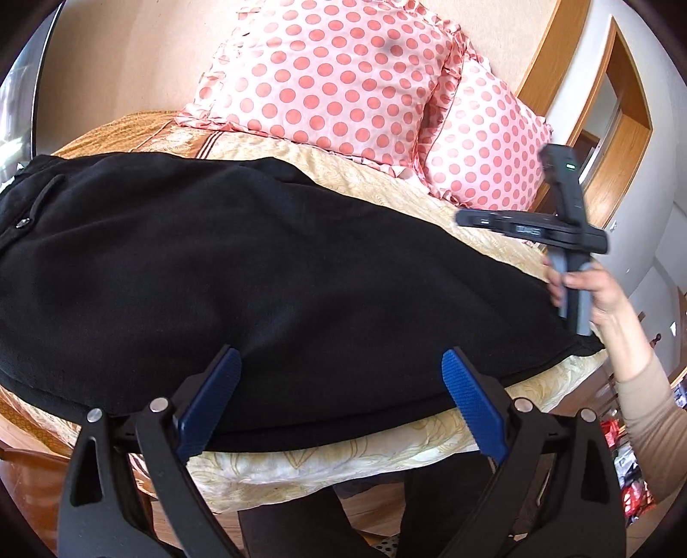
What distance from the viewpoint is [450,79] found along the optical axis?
45.4cm

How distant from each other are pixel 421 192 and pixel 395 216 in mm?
264

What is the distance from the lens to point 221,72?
0.353 m

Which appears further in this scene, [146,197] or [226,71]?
[226,71]

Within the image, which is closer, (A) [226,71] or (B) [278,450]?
(B) [278,450]

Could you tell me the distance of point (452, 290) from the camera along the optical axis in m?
0.232

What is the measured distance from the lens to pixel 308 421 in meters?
0.099

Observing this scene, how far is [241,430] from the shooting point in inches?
3.39

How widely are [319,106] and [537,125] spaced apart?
24.31 inches

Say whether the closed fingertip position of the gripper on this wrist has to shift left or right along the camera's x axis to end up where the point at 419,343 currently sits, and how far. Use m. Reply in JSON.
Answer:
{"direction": "right", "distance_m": 0.050}

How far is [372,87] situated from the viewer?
1.332 ft

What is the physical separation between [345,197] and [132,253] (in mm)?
204

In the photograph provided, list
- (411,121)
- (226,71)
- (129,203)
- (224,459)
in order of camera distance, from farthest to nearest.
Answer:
(411,121), (226,71), (129,203), (224,459)

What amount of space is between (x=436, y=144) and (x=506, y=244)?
29.0 centimetres

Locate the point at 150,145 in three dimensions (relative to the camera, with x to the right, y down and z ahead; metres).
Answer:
(-0.261, -0.184, 0.251)

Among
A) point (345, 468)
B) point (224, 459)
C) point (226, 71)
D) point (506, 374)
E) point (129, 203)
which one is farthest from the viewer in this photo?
point (226, 71)

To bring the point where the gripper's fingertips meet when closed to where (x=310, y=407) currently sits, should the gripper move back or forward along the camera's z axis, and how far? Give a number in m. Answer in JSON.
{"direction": "back", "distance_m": 0.027}

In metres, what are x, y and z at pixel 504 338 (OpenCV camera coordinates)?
(0.151, 0.054, 0.210)

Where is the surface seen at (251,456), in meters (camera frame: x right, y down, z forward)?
(-0.038, 0.073, 0.088)

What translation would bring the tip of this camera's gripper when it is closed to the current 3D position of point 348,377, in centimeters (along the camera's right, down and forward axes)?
(0.3, 1.3, -0.7)

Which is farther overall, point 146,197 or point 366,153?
point 366,153

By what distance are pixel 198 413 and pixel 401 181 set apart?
0.517 meters

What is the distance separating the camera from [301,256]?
18.0cm

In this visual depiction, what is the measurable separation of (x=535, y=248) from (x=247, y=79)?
92.0 cm

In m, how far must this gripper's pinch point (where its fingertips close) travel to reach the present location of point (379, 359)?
0.025

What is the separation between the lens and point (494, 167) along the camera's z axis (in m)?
0.521

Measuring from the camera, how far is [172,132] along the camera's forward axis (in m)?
0.305
